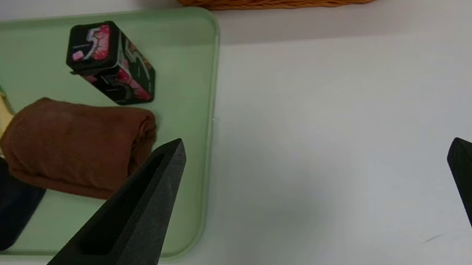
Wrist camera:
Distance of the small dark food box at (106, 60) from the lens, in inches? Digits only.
11.1
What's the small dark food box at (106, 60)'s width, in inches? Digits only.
2.1
